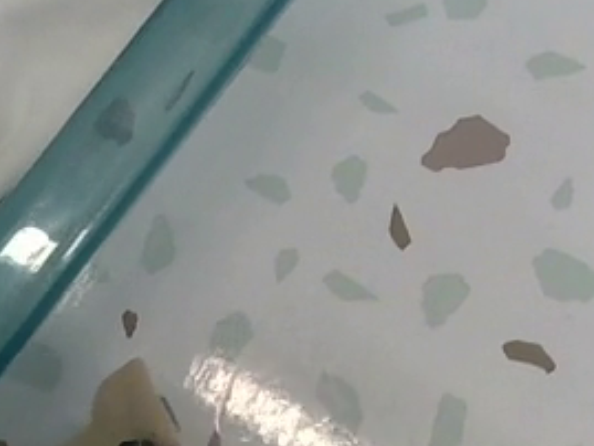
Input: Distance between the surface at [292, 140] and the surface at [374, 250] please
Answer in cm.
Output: 3
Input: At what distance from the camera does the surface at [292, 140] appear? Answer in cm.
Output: 21
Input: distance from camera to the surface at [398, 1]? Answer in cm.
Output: 22
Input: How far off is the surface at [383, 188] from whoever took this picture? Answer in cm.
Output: 22
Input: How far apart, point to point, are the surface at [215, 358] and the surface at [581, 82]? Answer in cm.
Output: 12
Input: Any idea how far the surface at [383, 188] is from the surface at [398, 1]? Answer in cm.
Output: 5
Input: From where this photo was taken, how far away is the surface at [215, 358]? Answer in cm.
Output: 20
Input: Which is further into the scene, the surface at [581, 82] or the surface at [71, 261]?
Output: surface at [581, 82]
